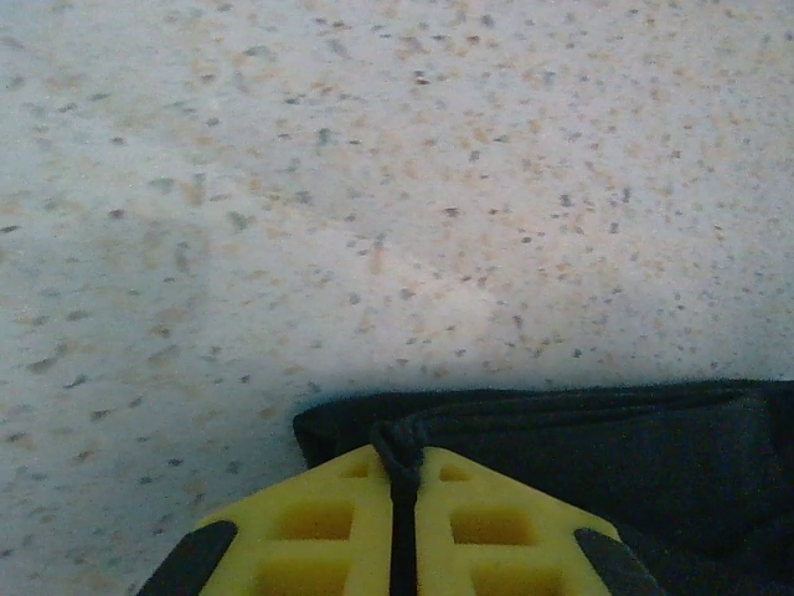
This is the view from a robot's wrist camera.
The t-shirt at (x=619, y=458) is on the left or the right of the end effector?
Right!
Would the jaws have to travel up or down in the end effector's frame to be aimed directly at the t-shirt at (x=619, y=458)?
The gripper should go down.
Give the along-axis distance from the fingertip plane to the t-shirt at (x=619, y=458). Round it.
I'd say 0.05 m.
